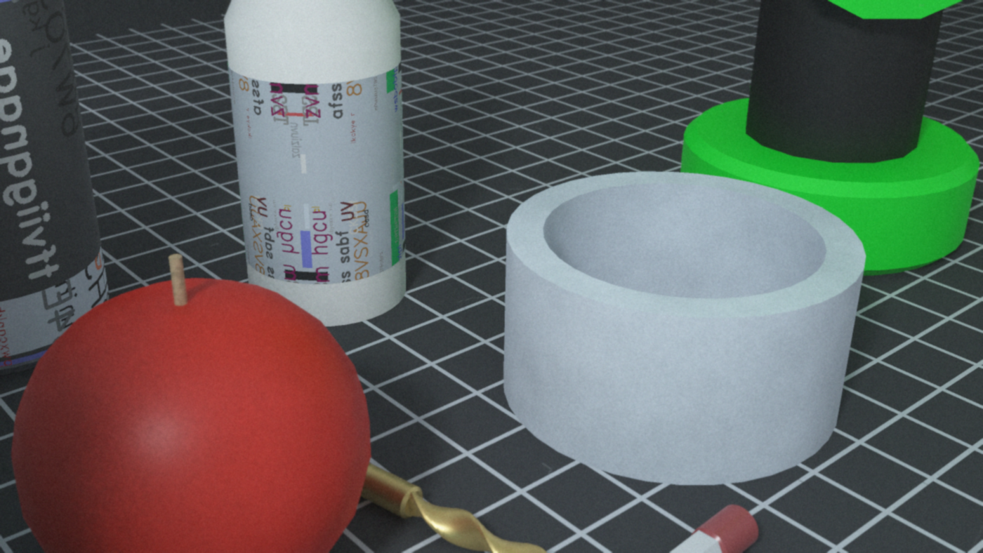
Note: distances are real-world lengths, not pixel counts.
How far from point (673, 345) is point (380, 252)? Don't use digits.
twelve centimetres
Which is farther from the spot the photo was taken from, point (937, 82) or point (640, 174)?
point (937, 82)
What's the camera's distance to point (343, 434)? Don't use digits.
twenty-two centimetres
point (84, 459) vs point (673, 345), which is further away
point (673, 345)
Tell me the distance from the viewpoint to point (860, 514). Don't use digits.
twenty-seven centimetres
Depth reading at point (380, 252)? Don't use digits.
thirty-five centimetres
